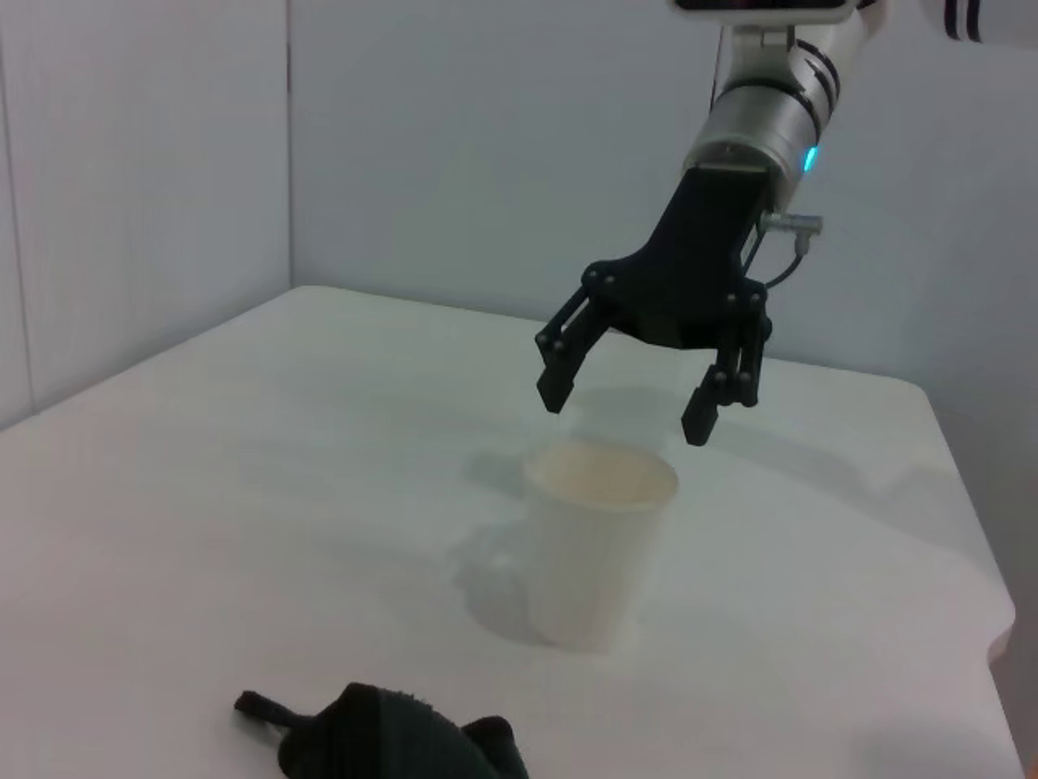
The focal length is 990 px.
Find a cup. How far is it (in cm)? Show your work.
Position in the image: (596, 544)
Edge pixels: (601, 438), (601, 649)
Size in the image = 649 - 438 = 211 px
True size ≈ 9.8 cm
Distance = focal length × true size / size in the image = 990 × 9.8 / 211 = 46.0 cm
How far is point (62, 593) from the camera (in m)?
0.454
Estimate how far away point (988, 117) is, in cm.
78.8
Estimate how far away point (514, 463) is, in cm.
63.5
